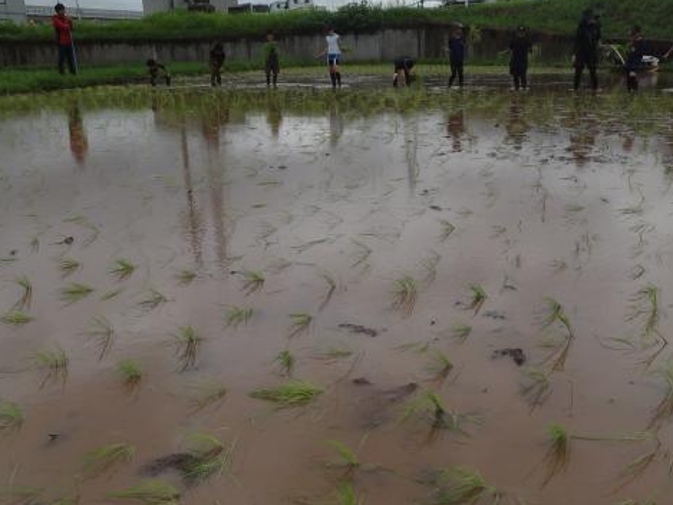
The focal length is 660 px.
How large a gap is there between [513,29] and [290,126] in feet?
60.9

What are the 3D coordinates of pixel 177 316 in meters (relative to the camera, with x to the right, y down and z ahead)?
(-0.76, 0.31, 3.24)

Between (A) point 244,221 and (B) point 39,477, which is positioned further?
(A) point 244,221

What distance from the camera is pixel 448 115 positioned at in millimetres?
10299

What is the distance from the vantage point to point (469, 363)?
103 inches

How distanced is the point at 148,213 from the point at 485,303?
2.88 m

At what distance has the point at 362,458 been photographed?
212 cm

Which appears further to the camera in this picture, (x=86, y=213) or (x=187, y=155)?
(x=187, y=155)

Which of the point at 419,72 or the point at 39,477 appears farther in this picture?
the point at 419,72

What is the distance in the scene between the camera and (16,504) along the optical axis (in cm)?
202

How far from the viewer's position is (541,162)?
20.5 ft

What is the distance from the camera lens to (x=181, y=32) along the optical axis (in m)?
27.3

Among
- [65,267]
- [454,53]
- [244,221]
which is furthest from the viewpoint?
[454,53]

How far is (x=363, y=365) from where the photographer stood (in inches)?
106

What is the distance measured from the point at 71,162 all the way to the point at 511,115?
20.6 feet

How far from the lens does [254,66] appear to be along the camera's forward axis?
84.1ft

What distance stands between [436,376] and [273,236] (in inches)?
82.0

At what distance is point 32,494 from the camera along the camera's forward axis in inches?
80.8

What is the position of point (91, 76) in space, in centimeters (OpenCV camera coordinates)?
(-660, -477, 1854)

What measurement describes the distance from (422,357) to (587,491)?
942 mm

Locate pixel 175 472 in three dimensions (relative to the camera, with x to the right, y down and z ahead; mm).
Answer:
(-499, 691, 2115)

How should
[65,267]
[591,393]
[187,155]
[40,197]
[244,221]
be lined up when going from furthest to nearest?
[187,155], [40,197], [244,221], [65,267], [591,393]

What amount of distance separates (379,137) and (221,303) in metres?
5.35
